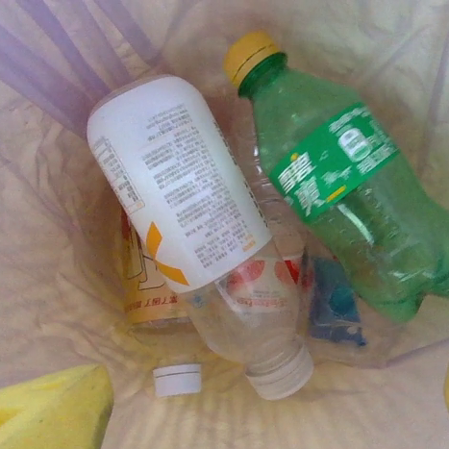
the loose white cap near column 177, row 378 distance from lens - 0.23 m.
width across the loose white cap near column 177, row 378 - 0.02 m.
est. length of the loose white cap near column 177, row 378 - 0.03 m.
